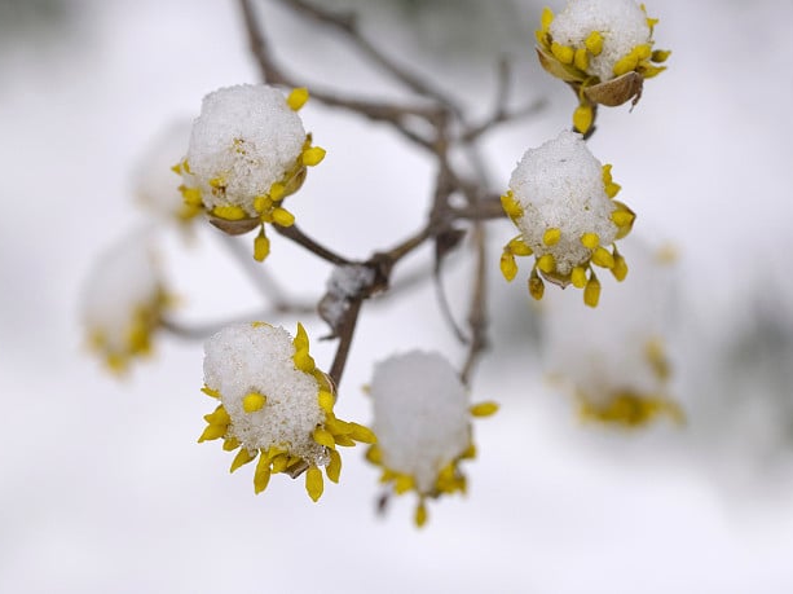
The depth at the bare twig seen at (311, 243) is 13.7cm.
The range offset of the surface at (591, 316) beyond the surface at (547, 231) is 5.9cm.
The distance of the thin brown branch seen at (357, 39) from the snow cap on bud seen at (274, 405) is about 7.0cm.
Taking depth into account, the surface at (149, 309) and the bare twig seen at (311, 243) are 6.0cm apart.
The thin brown branch seen at (357, 39) lies at roughly 18.6cm from the camera.
